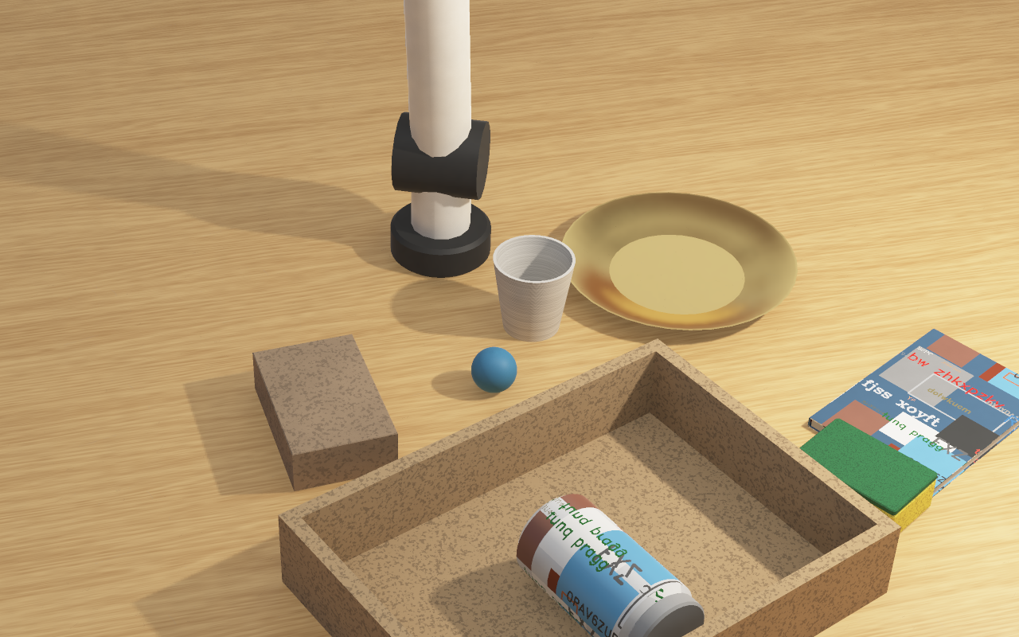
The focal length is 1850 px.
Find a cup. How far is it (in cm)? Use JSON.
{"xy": [532, 285], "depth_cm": 172.8}
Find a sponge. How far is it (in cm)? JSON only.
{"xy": [874, 470], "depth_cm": 159.2}
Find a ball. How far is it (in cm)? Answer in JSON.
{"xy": [493, 369], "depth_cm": 169.2}
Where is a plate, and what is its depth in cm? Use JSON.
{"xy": [680, 261], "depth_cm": 189.0}
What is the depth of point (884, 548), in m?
1.49
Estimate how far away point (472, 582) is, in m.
1.52
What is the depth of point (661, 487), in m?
1.62
